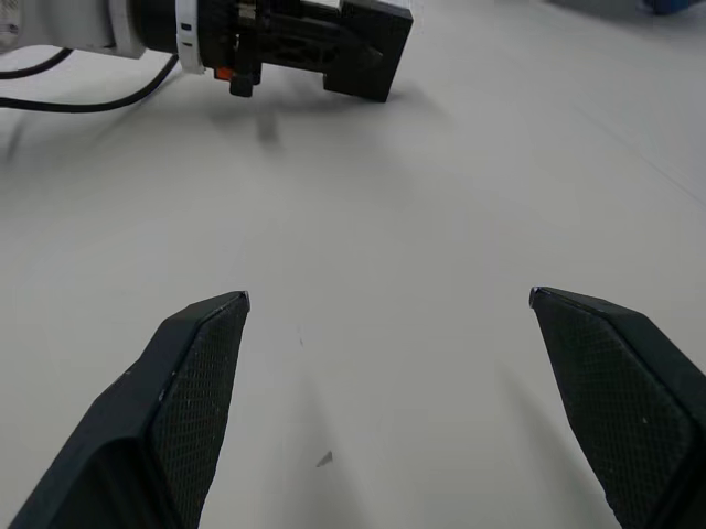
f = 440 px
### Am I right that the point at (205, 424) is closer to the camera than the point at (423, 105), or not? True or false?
true

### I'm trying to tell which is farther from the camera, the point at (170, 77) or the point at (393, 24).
the point at (170, 77)

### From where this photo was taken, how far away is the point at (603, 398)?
7.6 centimetres

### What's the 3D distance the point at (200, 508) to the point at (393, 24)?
27.5 centimetres

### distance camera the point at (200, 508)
7.3 centimetres

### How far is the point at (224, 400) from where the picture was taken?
8.6 centimetres

